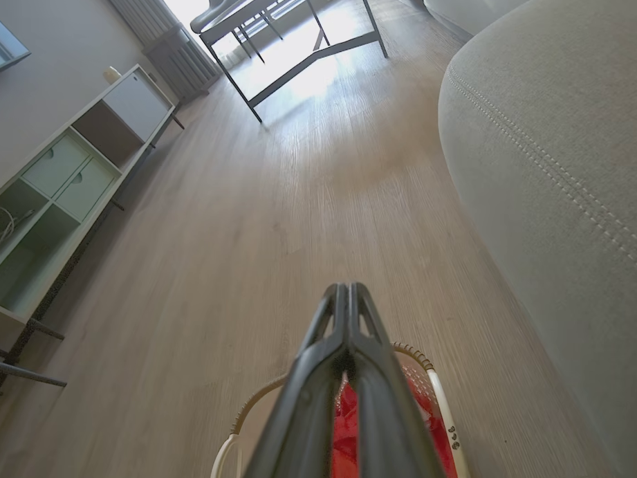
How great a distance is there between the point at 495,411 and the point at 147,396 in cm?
81.8

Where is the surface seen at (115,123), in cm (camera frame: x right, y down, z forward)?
(-121.1, -69.1, 211.2)

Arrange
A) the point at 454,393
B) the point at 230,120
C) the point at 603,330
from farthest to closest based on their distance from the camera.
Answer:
the point at 230,120 > the point at 454,393 > the point at 603,330

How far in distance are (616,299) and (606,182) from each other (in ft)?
0.245

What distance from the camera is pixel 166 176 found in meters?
2.149

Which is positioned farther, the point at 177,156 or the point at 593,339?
the point at 177,156

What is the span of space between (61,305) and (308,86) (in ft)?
5.311

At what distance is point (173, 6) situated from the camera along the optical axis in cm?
322.7

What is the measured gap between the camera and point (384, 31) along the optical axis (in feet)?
5.643

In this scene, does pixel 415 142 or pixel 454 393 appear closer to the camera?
pixel 454 393

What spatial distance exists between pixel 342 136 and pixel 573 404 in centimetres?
103.9

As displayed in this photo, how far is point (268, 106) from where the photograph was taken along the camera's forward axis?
197.9 centimetres

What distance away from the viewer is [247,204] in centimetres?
129.0

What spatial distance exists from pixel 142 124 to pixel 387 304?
87.08 inches

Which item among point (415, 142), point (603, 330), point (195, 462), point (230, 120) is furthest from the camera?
point (230, 120)

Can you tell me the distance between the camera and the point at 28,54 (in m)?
2.304

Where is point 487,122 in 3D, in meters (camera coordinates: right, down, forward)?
(0.172, -0.118, 0.333)

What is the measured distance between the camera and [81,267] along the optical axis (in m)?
1.888

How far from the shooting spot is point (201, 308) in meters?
1.011

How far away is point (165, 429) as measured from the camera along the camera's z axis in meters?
0.774

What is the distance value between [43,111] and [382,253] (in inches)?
100.97

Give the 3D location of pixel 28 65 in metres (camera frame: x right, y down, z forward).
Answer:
(-1.907, -1.142, 2.303)

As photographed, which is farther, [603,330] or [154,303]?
[154,303]
